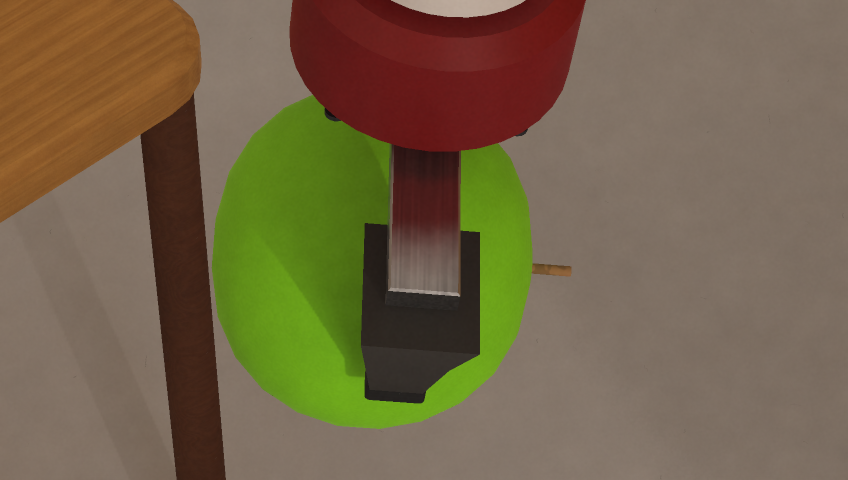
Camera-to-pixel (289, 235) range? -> Approximately 0.58 m.
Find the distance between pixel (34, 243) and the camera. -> That's 1.77 m.
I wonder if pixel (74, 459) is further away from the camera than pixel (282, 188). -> yes
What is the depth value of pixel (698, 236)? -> 1.78 m, roughly.
